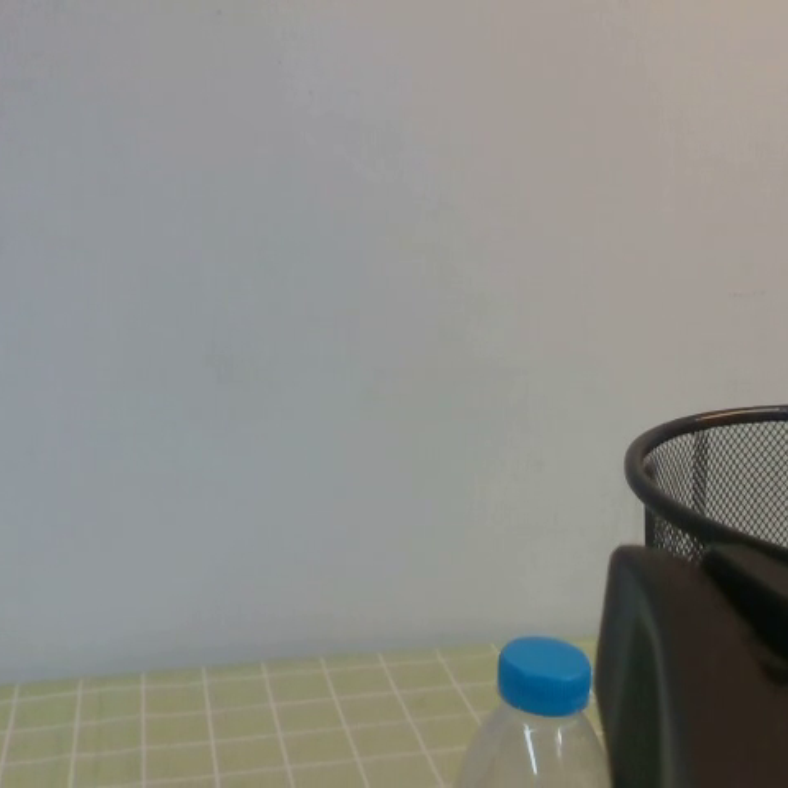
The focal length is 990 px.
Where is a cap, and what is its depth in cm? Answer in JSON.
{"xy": [542, 672], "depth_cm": 34.3}
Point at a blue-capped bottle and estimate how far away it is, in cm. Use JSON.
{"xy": [539, 742], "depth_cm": 34.9}
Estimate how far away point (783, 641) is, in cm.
8.9
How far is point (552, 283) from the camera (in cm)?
76.9
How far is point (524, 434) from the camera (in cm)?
80.3
